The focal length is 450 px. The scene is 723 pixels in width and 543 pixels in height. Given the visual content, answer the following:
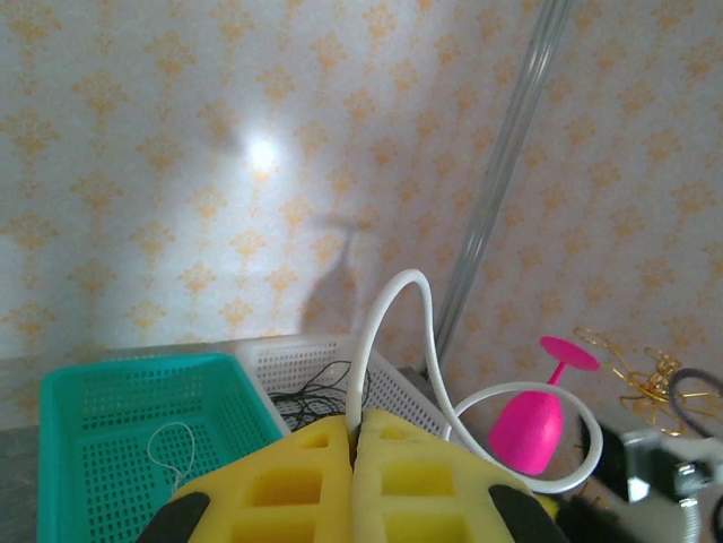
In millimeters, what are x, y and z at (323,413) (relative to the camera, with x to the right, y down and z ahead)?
(-58, 254, 801)

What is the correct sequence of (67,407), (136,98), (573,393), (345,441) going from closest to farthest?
(345,441) → (136,98) → (67,407) → (573,393)

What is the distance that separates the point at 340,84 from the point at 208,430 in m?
0.57

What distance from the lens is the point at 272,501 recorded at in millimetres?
70

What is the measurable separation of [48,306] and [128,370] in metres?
0.14

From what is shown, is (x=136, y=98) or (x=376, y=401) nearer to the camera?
(x=136, y=98)

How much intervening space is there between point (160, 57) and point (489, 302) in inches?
28.93

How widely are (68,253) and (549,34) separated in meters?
0.87

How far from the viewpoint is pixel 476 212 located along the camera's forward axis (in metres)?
0.94

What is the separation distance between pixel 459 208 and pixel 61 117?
68.8cm

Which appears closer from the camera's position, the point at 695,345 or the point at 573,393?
the point at 695,345

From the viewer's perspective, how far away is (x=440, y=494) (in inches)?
2.84

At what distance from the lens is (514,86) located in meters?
0.85

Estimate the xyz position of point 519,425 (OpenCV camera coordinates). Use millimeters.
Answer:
(214, 201, 580)

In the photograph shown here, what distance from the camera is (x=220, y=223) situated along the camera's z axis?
67.5cm

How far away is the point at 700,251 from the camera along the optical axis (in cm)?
63.3

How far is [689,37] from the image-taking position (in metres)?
0.64

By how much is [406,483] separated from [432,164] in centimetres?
80.8

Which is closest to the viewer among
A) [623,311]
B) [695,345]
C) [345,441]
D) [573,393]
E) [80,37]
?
[345,441]

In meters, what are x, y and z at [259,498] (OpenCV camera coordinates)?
(-0.015, 0.034, 0.067)

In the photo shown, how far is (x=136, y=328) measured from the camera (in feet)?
2.22

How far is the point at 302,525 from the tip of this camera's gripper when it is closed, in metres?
0.04

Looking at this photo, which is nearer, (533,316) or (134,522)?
(134,522)

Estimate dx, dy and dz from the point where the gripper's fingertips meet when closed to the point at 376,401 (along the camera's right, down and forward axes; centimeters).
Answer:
(3.7, 19.9, 71.7)

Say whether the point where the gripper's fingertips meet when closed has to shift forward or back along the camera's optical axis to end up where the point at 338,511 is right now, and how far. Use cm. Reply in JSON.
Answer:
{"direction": "back", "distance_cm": 3.5}

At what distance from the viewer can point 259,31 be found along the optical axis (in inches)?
23.25

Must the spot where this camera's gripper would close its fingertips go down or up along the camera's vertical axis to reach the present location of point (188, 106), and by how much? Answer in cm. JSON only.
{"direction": "up", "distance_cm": 25.4}
